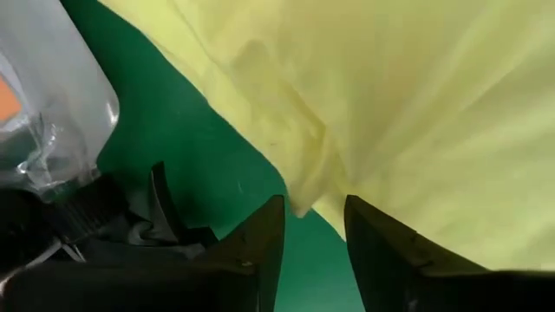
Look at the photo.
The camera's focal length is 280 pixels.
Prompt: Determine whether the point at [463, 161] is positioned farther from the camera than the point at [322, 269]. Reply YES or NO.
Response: NO

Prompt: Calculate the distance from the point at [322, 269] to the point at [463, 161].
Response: 9.0 cm

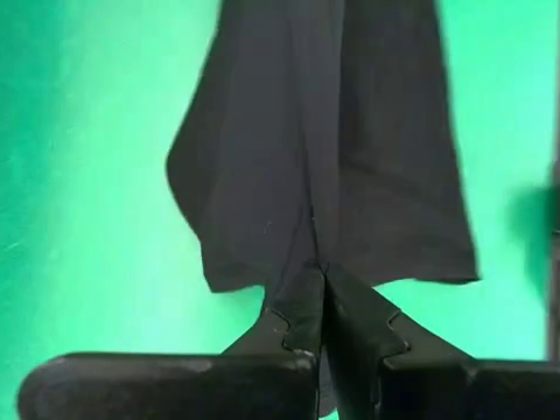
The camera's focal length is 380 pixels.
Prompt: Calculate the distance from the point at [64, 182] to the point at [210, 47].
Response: 15.7 cm

